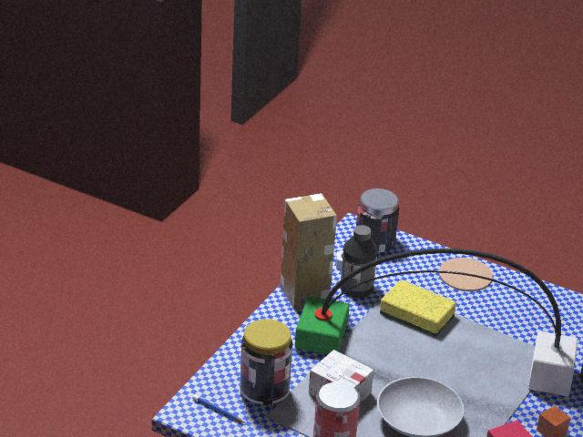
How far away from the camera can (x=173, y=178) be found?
12.937 feet

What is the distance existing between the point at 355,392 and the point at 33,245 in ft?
6.003

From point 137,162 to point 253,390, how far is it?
1.660 meters

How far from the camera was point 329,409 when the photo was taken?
7.136 ft

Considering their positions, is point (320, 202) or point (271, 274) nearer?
point (320, 202)

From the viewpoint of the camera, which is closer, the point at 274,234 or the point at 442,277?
the point at 442,277

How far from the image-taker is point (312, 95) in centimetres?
457.2

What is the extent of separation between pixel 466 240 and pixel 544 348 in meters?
1.570

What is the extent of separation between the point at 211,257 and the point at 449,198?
732mm

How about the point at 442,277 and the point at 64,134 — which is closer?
the point at 442,277

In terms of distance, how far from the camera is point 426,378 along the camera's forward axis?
2.376 m

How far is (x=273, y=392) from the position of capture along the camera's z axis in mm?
2333

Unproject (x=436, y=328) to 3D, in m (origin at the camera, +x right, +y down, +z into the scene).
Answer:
(0.249, 0.188, 2.504)

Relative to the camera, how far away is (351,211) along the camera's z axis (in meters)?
4.052

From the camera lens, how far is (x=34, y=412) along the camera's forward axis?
3323 mm

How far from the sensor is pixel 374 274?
2594 mm

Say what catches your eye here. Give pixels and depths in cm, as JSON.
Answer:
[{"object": "coaster", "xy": [464, 280], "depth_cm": 264.9}, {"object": "box", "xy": [342, 373], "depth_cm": 234.7}]

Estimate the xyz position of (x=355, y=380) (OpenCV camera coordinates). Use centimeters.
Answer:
(10.3, 25.8, 233.6)
